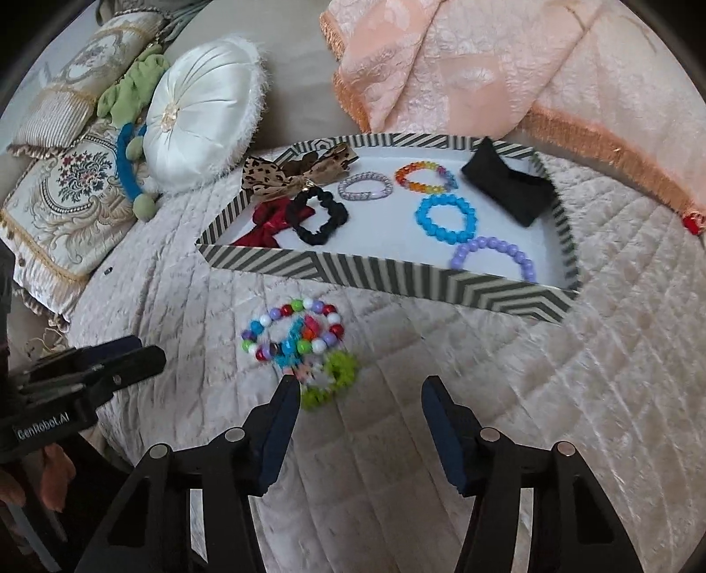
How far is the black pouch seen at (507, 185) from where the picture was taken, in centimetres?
19.7 centimetres

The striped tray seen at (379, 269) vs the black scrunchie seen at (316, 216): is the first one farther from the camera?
no

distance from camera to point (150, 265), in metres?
0.316 metres

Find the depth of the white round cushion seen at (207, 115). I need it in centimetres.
34.3 centimetres

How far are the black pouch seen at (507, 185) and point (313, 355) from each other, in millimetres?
216 millimetres

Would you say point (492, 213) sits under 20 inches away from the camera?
yes

